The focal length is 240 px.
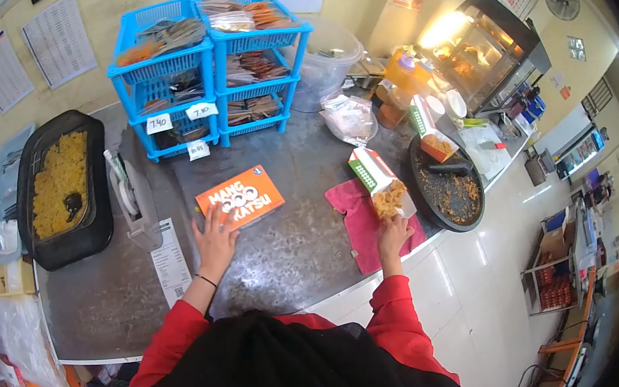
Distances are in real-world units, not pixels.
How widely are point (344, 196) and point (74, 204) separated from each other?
73.2 cm

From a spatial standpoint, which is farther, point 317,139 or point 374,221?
point 317,139

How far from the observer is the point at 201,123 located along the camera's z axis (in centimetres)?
61.8

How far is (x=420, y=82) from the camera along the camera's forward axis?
713 mm

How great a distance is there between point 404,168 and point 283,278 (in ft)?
1.710

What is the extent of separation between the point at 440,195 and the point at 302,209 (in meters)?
0.445

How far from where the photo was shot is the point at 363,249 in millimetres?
593

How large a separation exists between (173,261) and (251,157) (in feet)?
1.090

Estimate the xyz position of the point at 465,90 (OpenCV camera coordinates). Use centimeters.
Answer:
(71.6, -44.7, 83.2)

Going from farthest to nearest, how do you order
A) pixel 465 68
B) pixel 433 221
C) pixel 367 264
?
1. pixel 465 68
2. pixel 433 221
3. pixel 367 264

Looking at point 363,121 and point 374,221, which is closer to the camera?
point 374,221

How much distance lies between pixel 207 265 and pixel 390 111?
2.466ft

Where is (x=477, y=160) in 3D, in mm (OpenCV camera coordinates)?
(790, -144, 903)

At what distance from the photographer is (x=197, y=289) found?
39.5 centimetres

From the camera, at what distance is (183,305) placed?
0.356m

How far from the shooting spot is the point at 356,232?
61.0cm

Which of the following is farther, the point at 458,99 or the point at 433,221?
the point at 458,99

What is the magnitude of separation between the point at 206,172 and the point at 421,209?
646mm

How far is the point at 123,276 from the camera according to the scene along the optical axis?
0.409m

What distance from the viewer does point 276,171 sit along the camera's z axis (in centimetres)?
61.9

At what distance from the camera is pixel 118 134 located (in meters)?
0.528

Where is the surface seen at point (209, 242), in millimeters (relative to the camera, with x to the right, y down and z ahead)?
(-200, 101, 444)

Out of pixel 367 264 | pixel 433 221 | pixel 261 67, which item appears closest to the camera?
pixel 261 67
